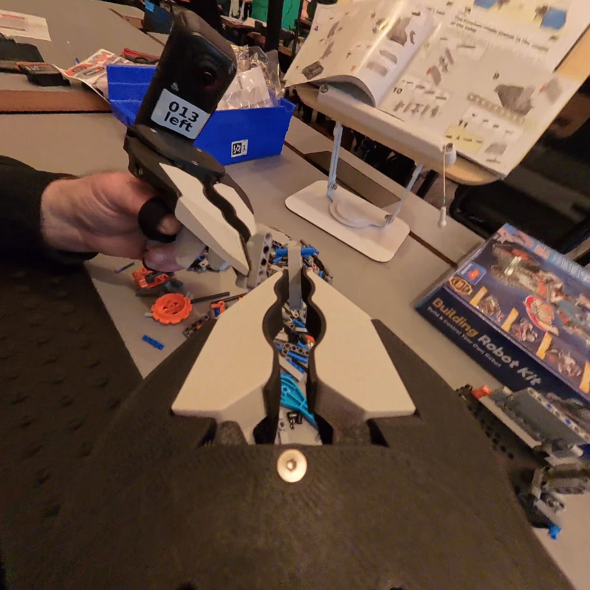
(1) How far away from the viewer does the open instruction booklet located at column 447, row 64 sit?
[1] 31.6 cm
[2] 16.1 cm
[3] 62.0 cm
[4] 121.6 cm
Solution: [1]
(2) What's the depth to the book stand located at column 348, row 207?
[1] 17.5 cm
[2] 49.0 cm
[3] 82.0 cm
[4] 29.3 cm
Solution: [2]
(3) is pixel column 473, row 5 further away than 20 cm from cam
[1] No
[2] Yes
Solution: [2]
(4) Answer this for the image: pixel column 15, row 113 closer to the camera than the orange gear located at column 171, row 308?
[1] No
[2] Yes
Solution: [1]
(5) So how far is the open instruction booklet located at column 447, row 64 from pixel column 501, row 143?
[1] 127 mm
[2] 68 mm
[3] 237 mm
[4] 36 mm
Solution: [1]
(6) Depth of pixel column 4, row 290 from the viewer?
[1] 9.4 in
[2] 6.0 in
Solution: [1]
